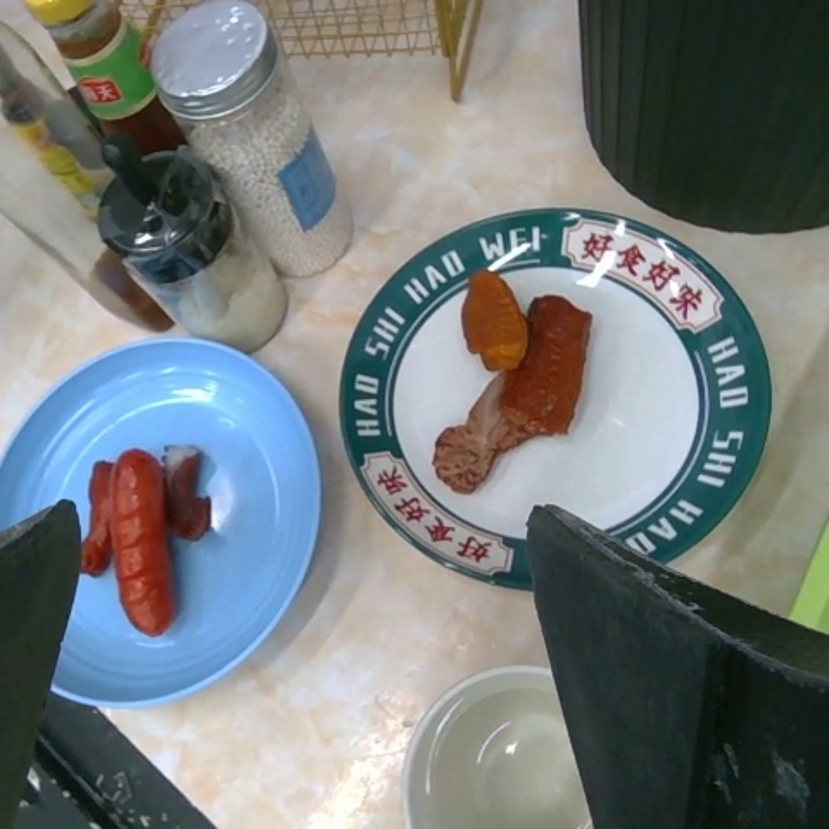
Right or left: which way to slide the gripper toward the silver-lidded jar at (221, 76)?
left
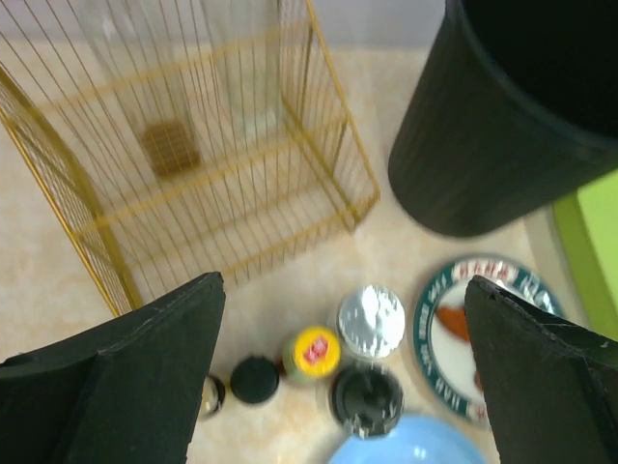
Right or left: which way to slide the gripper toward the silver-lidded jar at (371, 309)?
right
